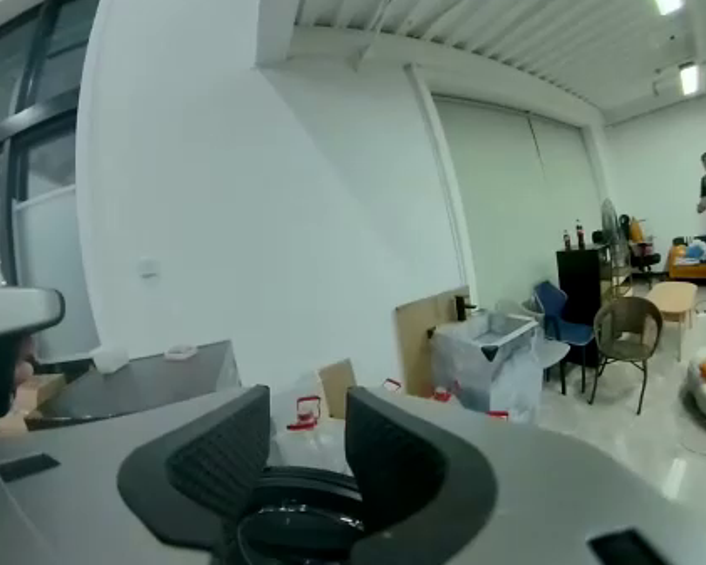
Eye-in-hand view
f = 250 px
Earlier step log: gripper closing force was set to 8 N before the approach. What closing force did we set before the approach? 8 N
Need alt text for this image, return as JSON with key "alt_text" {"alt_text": "Wide-angle view from a robot gripper in a bright white room, with chairs and cardboard in the background"}
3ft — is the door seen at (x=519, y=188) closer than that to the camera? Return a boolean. false
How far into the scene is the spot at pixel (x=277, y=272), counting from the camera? Close to 4ft.
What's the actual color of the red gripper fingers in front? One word Black
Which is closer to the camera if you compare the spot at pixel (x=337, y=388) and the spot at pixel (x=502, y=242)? The spot at pixel (x=337, y=388), I think.
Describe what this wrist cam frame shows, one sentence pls A fisheye view past two dark gripper fingers over a grey surface, looking into a white-walled room with assorted chairs, a bag-like container, cardboard and a wooden table in the background.
